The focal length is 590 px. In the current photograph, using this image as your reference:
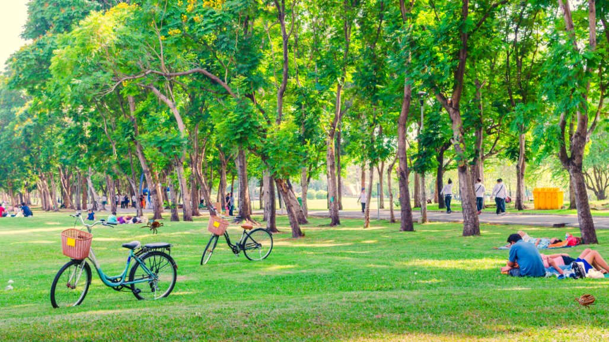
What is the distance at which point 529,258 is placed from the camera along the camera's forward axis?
11.3m

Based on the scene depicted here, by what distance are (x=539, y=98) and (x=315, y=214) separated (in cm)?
2574

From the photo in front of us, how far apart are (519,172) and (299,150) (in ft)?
68.9

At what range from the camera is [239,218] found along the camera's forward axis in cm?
1595

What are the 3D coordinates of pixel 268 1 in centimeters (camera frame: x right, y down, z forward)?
(-141, -673, 2356)

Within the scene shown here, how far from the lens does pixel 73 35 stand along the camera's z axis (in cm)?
2677

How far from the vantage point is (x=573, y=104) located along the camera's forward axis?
49.3 feet

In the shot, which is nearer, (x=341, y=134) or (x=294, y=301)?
(x=294, y=301)

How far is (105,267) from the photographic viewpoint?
1443 cm

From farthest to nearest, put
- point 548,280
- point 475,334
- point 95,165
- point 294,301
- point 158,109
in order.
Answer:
point 95,165, point 158,109, point 548,280, point 294,301, point 475,334

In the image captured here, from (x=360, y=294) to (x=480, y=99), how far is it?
935 inches

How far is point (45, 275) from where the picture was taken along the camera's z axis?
1338 centimetres

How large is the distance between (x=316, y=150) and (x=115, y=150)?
16.1 meters

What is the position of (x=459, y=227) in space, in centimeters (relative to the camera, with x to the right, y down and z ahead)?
(677, 248, 2588)

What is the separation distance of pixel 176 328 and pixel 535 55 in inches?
898

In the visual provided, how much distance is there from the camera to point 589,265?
11242 mm

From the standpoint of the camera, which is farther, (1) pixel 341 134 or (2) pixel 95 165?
(2) pixel 95 165

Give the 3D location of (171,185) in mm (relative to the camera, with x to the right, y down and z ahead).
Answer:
(-9134, 1019, 40844)

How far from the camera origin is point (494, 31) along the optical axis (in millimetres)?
20656

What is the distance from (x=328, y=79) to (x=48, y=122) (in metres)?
36.3

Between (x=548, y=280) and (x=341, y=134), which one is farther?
(x=341, y=134)

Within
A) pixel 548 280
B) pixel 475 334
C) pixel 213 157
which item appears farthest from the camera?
pixel 213 157

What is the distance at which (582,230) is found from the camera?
16906 mm
